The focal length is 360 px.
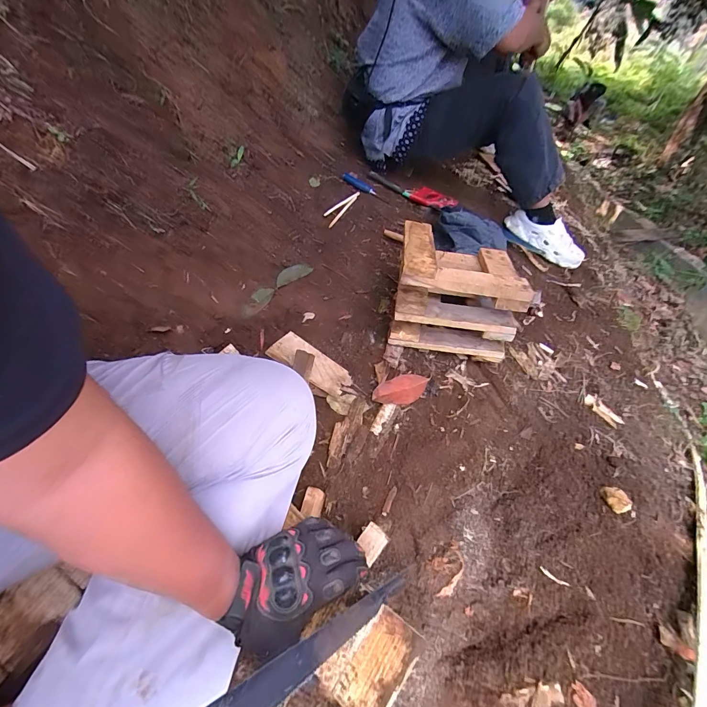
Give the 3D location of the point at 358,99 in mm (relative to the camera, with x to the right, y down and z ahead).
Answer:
(15, -824, 1179)

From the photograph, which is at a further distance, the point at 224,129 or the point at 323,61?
the point at 323,61

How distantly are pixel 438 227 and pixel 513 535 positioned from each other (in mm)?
808

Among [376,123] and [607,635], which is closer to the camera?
[607,635]

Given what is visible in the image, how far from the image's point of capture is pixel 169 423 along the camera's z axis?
384 millimetres

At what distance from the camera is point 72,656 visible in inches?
14.08

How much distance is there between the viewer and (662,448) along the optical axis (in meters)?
0.894

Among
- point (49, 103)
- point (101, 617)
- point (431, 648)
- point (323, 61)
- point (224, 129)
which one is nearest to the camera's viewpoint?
point (101, 617)

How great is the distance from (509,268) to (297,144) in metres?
0.871

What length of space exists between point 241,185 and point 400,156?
561 mm

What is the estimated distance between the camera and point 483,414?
0.704 metres

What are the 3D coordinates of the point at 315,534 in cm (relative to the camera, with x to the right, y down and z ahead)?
(-4.4, 21.3, 42.9)

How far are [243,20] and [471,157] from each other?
90.4 centimetres

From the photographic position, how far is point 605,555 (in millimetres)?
595

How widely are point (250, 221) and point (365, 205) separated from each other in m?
0.388

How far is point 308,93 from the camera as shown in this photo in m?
1.346

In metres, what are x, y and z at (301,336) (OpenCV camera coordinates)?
(-0.111, -0.036, 0.780)

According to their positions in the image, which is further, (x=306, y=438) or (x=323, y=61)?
(x=323, y=61)

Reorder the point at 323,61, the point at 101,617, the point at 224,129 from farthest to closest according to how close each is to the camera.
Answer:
the point at 323,61
the point at 224,129
the point at 101,617

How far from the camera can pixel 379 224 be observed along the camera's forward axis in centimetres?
111.2

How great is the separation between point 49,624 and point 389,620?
398 mm

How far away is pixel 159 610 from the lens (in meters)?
0.385

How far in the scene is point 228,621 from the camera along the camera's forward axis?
37.2 cm
